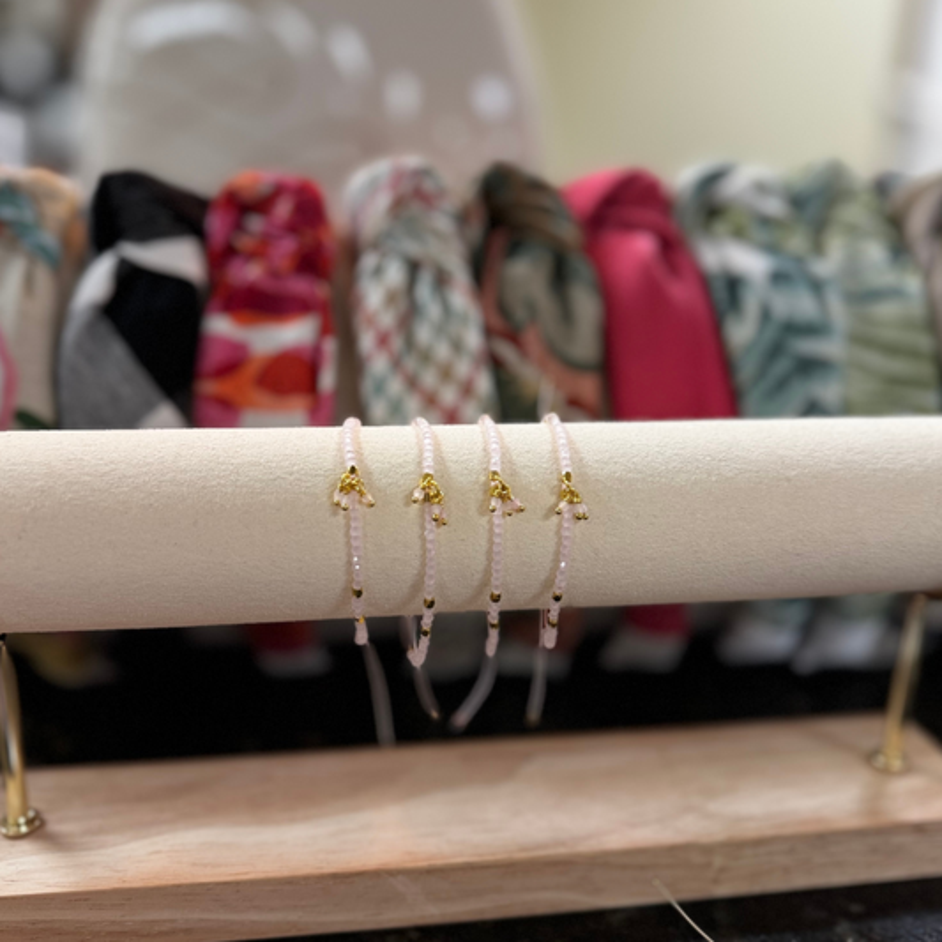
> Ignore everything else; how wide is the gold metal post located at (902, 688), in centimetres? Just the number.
0.9
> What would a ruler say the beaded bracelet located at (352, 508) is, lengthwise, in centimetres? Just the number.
9.0
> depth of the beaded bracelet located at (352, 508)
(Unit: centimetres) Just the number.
31.0
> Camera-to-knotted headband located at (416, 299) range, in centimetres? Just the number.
43.7
